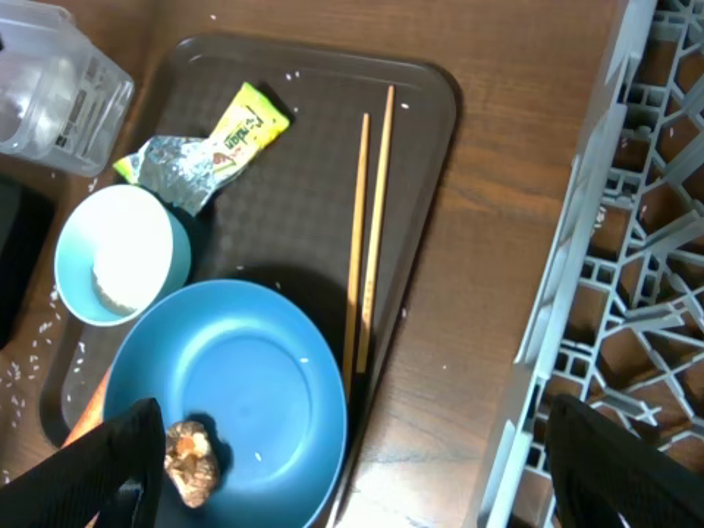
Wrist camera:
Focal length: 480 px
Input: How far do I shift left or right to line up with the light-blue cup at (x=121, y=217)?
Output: My estimate is 0.219 meters to the left.
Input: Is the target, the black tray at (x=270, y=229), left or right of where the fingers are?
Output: Confirmed: left.
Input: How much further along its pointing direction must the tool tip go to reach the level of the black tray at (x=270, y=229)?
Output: Approx. 0.315 meters.
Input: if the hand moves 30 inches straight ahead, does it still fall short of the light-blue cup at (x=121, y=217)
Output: No.
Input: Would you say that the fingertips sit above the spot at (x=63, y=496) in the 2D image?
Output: Yes.
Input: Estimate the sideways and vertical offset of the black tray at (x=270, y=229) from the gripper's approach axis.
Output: It's 0.079 meters to the left and 0.075 meters down.
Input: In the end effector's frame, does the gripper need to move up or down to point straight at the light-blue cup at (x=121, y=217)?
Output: The gripper should go down.
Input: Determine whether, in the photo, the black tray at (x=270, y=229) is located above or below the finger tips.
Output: The black tray at (x=270, y=229) appears above the finger tips in the photo.
